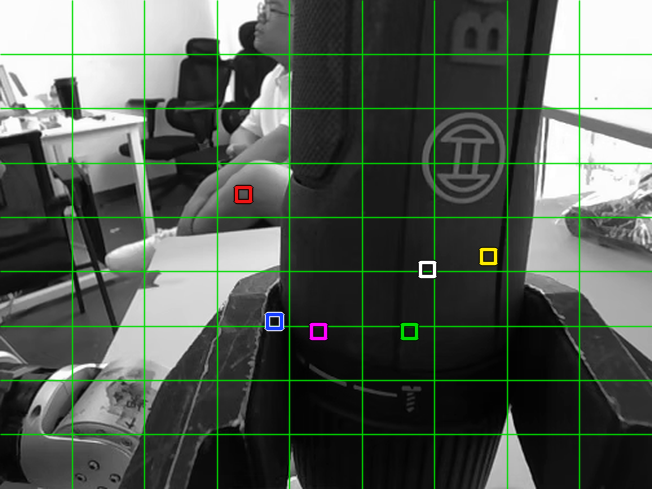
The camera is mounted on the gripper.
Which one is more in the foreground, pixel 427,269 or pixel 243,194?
pixel 427,269
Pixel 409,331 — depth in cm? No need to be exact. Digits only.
7
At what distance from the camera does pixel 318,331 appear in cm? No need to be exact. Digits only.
7
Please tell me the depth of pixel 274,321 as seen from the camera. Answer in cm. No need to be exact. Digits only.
7
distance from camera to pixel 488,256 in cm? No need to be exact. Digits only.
7
